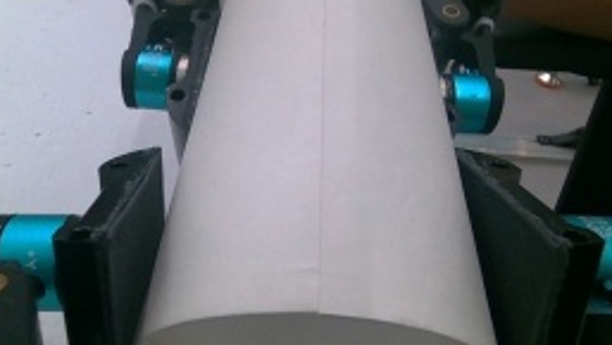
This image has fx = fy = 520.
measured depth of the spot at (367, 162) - 8 cm
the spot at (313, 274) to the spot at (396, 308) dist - 1 cm
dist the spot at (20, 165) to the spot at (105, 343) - 24 cm
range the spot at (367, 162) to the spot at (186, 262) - 3 cm
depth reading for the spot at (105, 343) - 7 cm
